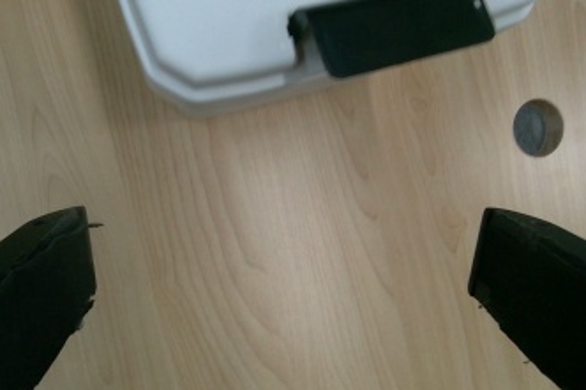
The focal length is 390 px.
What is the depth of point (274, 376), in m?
0.297
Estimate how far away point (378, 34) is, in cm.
13.6
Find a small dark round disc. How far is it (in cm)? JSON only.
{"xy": [537, 126], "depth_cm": 32.6}
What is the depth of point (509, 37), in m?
0.316
